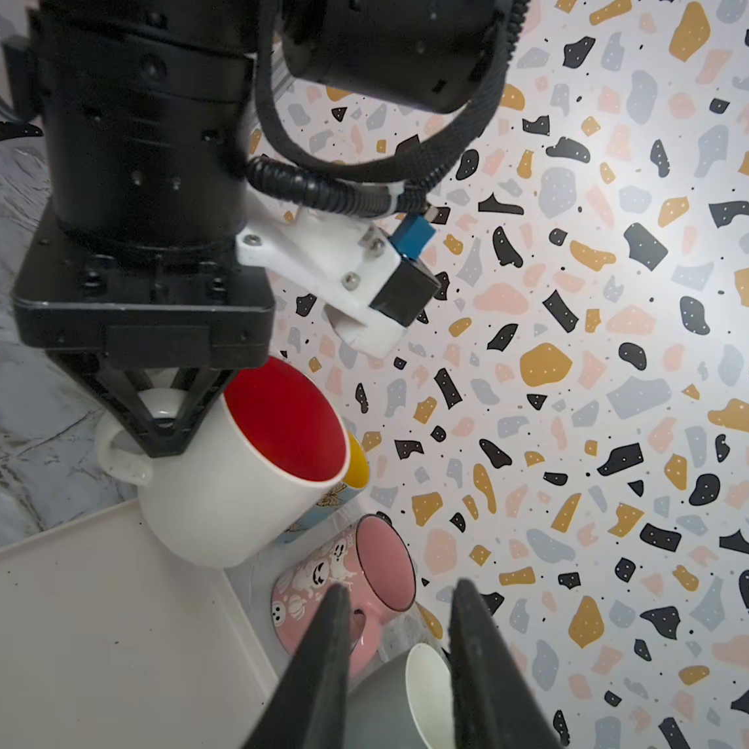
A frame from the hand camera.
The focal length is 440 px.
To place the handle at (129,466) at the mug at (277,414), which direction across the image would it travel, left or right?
Right.
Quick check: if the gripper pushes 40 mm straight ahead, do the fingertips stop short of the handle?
Yes.
